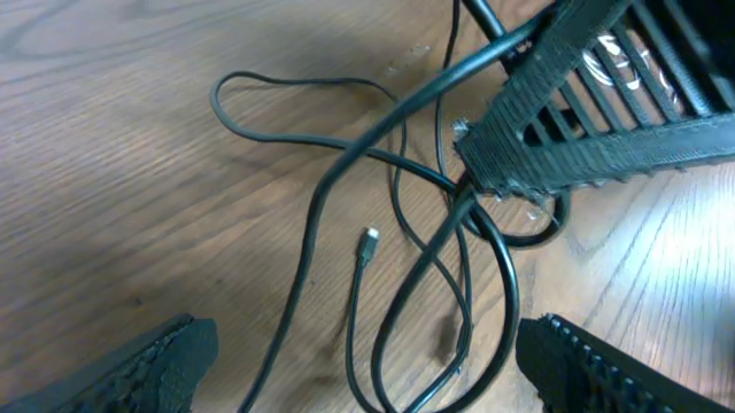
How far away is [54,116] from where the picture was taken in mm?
279

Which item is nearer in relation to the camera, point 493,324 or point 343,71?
point 493,324

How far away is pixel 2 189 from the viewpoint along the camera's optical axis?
24.3cm

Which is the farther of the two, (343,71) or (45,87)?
(343,71)

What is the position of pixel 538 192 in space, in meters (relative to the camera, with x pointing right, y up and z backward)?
(0.041, 0.004, -0.092)

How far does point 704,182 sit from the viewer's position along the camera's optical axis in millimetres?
439

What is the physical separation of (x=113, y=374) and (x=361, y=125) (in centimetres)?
30.8

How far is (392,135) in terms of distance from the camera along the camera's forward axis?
352 millimetres

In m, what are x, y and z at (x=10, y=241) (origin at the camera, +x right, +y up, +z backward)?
(-0.222, -0.021, -0.229)

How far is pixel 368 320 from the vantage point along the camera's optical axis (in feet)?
0.848

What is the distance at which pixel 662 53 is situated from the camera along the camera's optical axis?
0.273ft

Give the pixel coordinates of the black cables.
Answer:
(316, 212)

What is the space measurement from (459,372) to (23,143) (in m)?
0.346

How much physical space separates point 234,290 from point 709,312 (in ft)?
1.351

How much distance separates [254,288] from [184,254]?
5.3cm

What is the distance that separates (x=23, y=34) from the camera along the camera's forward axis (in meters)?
0.310

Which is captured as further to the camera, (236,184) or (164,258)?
(236,184)

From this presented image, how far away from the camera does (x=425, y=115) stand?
1.242 ft
